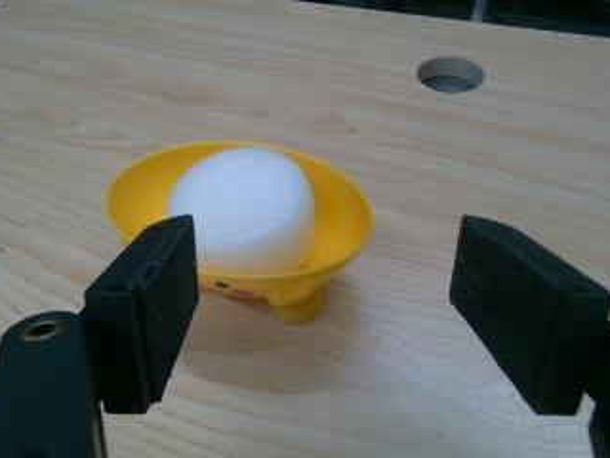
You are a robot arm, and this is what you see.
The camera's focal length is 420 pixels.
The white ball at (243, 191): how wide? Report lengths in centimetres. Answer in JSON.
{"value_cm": 6.2}
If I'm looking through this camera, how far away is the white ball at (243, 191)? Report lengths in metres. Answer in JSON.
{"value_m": 0.174}
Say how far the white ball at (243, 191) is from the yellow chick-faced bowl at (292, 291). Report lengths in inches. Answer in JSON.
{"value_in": 1.8}
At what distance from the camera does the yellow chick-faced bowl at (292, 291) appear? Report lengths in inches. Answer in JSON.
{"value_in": 6.6}
